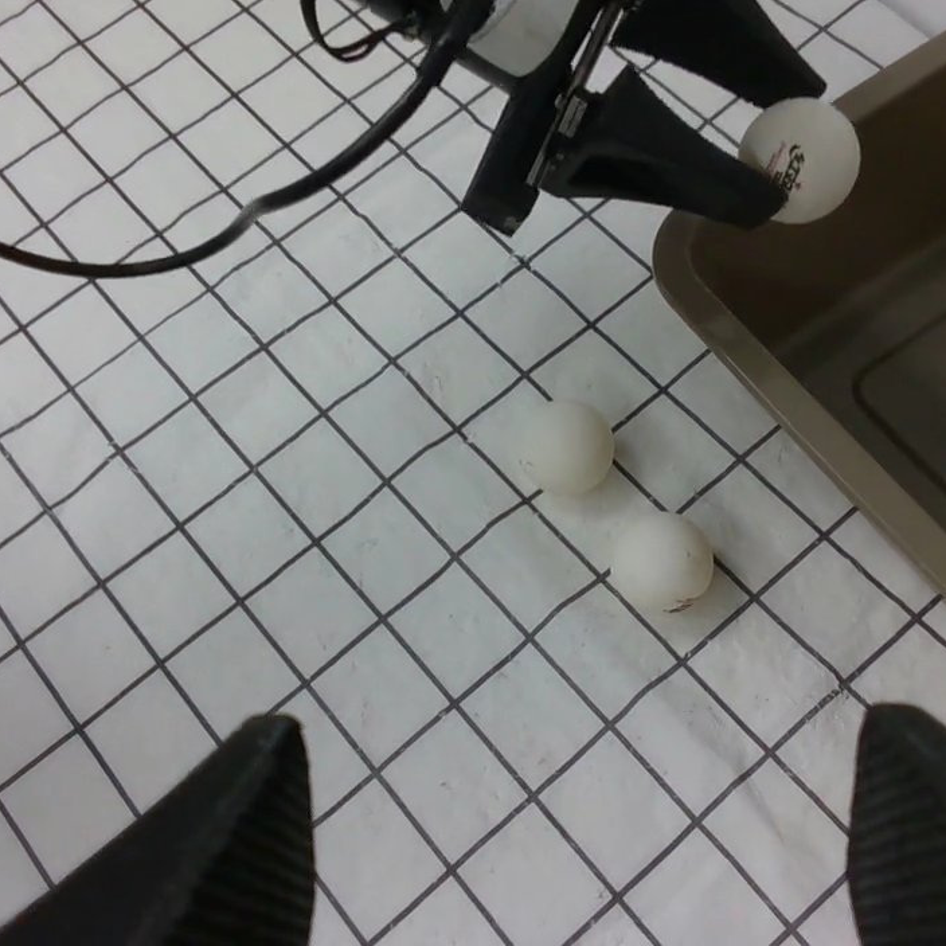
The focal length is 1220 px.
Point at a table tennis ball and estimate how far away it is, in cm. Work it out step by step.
Location: (800, 148)
Edge pixels: (775, 103), (833, 209)
Size in the image = sqrt((833 - 775)^2 + (209 - 103)^2) = 121 px
True size: about 3.9 cm
Depth = focal length * true size / size in the image = 1220 * 3.9 / 121 = 39.3 cm
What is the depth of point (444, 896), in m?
0.45
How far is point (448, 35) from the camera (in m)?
0.33
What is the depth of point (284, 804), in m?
0.11
